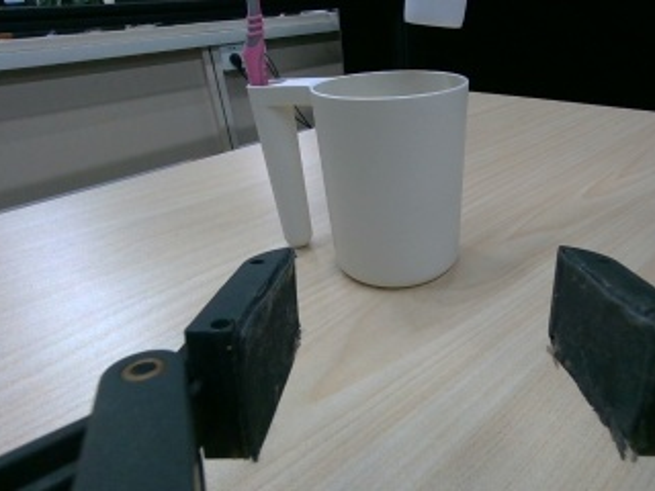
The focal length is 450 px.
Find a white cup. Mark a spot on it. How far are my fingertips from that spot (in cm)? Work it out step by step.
Where the fingertips would meet: at (428, 275), depth ~ 11.4 cm
White cup: at (389, 115), depth ~ 18.3 cm
Forward = object depth - fingertip depth = 18.3 - 11.4 = 6.9 cm
Right of the fingertips ~ -1.0 cm
Down from the fingertips ~ -6.1 cm
Straight-line distance = sqrt(forward**2 + right**2 + down**2) = sqrt(6.9**2 + (-1.0)**2 + (-6.1)**2) = 9.3 cm
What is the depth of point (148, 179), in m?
0.419
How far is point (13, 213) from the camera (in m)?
0.366
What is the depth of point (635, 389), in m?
0.072
